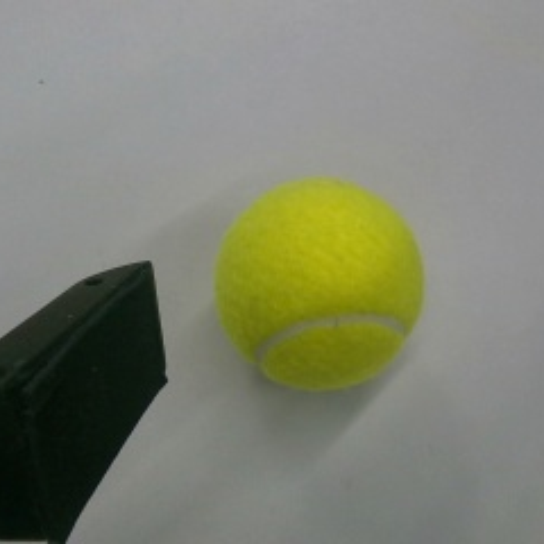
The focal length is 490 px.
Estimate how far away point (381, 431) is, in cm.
17.8
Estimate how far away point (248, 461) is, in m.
0.16
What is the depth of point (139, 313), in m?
0.08
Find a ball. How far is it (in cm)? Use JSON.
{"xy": [320, 282], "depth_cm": 12.7}
